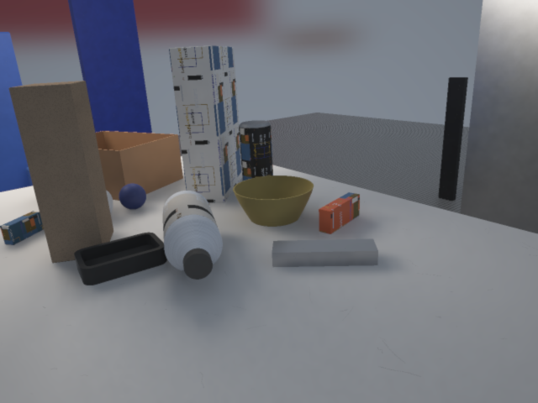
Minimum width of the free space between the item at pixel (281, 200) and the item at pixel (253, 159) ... 0.5 cm
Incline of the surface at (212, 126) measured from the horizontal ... 90 degrees
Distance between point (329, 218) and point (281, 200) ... 7.0 cm
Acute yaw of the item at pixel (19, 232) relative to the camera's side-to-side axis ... 75 degrees
